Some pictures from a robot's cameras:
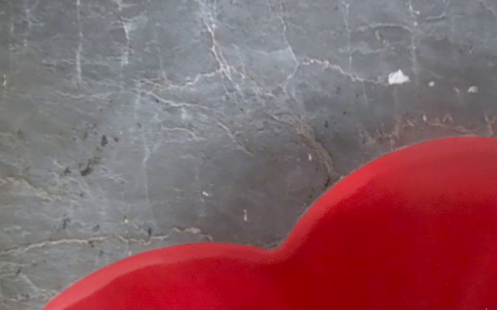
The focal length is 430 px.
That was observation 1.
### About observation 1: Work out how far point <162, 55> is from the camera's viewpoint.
Relative to the camera, point <162, 55> sits at a depth of 156 millimetres.

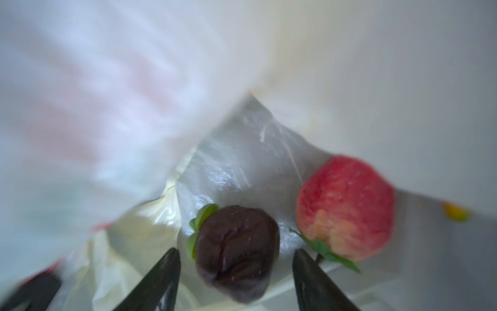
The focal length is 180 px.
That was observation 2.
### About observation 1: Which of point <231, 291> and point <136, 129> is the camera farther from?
Of point <231, 291> and point <136, 129>, the one with the larger depth is point <136, 129>.

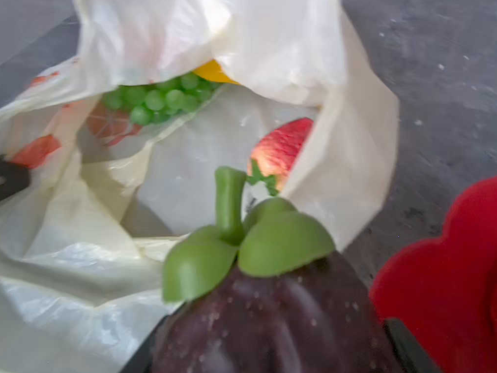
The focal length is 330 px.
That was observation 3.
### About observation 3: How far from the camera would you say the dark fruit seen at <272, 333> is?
The dark fruit seen at <272, 333> is at a depth of 67 millimetres.

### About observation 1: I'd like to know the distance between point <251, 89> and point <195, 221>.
Taking depth into account, point <251, 89> and point <195, 221> are 45 millimetres apart.

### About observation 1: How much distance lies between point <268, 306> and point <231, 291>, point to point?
The actual distance between point <268, 306> and point <231, 291> is close to 10 millimetres.

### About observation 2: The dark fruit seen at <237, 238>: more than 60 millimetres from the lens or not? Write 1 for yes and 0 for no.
1

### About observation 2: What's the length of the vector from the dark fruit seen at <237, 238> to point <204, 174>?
Going straight from the dark fruit seen at <237, 238> to point <204, 174> covers 71 millimetres.

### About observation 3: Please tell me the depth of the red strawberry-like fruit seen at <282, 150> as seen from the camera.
The z-distance from the camera to the red strawberry-like fruit seen at <282, 150> is 249 millimetres.

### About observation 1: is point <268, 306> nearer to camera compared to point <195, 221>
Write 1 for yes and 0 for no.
1

